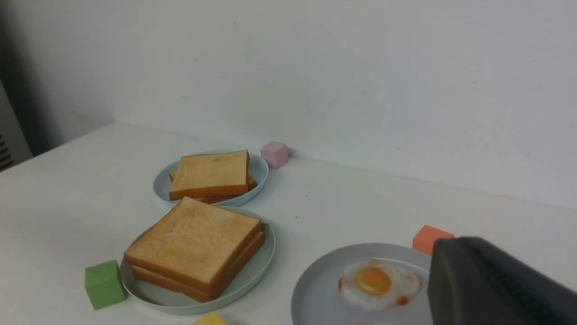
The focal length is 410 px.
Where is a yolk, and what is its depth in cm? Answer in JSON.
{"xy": [373, 281], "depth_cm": 45.1}
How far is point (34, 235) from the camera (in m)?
0.591
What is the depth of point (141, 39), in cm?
80.9
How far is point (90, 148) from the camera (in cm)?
84.2
